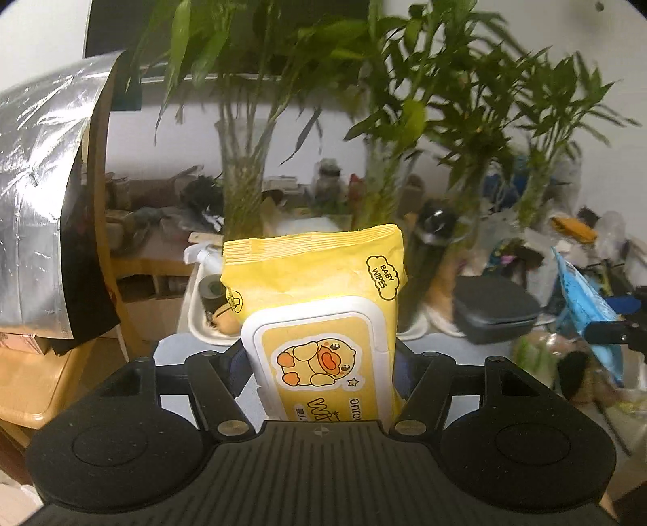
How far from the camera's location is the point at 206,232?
2.248 feet

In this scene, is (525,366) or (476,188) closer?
(525,366)

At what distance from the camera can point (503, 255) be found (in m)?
0.635

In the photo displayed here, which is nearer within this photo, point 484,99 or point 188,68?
point 188,68

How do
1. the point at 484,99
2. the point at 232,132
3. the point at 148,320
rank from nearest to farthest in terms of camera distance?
the point at 232,132, the point at 484,99, the point at 148,320

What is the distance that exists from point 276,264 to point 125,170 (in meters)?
1.109

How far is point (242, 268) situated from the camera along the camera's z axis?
10.7cm

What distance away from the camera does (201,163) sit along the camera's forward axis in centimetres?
93.6

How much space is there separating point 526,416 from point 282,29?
1.565 ft

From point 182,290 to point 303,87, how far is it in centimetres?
64.4

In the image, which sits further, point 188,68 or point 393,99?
point 393,99

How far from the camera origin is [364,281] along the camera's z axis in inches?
4.12

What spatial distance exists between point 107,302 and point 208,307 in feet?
0.847

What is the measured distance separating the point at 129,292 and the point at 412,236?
2.633 feet

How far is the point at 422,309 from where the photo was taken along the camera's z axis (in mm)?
566

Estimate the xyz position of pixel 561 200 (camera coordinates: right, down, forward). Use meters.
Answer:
(1.088, -0.317, 1.003)

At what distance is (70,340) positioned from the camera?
1.196 ft

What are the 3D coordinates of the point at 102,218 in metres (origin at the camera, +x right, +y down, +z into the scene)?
(-0.466, -0.110, 0.507)

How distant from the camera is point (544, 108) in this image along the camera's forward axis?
0.509 metres

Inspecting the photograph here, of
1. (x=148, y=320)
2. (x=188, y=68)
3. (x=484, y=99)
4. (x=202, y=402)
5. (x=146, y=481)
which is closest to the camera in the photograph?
(x=146, y=481)

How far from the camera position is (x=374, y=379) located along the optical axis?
0.367 feet

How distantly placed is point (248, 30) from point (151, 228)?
0.668m

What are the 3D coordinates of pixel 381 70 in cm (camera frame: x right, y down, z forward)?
(9.6, -31.4, 38.8)
